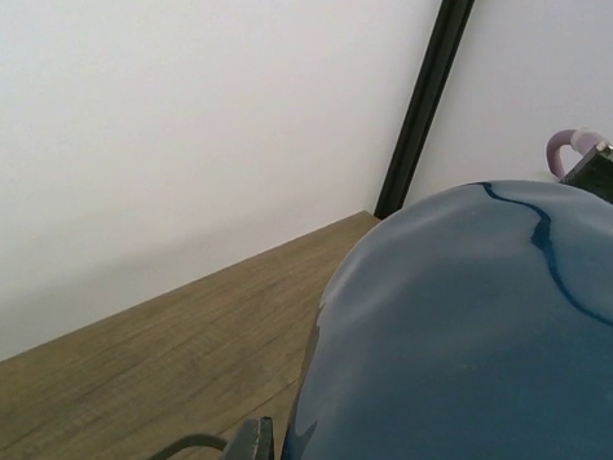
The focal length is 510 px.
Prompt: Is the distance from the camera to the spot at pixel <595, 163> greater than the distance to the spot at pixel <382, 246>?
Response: Yes.

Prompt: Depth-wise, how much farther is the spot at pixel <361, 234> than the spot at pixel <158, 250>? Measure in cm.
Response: Approximately 21.8 cm.

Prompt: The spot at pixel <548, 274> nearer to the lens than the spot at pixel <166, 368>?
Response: Yes.

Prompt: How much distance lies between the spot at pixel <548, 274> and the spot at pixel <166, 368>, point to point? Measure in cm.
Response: Approximately 42.2 cm.

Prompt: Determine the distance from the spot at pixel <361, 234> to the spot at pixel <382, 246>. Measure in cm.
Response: Approximately 61.3 cm.

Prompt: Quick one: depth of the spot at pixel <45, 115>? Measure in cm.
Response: Approximately 34.8 cm.

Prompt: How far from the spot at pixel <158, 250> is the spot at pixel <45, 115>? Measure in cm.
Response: Approximately 17.8 cm.

